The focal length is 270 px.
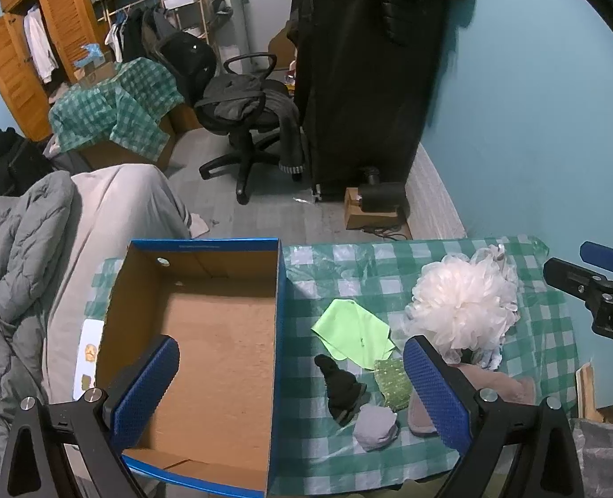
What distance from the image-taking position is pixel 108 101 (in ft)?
2.895

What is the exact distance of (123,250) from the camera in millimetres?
647

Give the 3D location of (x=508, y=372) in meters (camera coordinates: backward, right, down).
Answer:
(-0.320, 0.336, 0.197)

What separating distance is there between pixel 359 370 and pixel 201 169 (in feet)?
4.472

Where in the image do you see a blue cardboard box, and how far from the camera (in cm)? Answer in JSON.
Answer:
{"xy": [203, 359], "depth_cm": 34.3}

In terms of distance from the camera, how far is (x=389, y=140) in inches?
37.12

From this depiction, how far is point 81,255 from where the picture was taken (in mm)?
634

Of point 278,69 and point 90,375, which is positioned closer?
point 90,375

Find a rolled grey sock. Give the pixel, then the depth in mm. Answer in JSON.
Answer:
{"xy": [376, 425], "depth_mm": 272}

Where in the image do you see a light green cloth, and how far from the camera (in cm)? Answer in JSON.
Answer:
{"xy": [352, 332], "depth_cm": 36.6}

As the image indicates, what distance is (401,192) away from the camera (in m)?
1.098

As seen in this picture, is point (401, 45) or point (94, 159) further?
point (94, 159)

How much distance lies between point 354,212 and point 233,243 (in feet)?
2.871

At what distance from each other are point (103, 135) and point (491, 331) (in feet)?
5.276

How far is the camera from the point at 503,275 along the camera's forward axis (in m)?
0.353

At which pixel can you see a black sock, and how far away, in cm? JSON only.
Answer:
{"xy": [340, 385], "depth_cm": 30.9}

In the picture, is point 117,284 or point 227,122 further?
point 227,122

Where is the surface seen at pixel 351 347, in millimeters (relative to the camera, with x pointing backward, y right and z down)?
(-356, 63, 135)

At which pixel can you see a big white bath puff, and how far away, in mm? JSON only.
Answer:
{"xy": [465, 301], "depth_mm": 291}

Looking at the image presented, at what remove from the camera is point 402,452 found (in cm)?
27.2

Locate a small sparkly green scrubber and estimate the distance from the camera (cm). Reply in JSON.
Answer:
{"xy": [394, 381], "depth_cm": 32.1}

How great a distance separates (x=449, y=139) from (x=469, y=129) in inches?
4.57

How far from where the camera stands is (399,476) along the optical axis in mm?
253
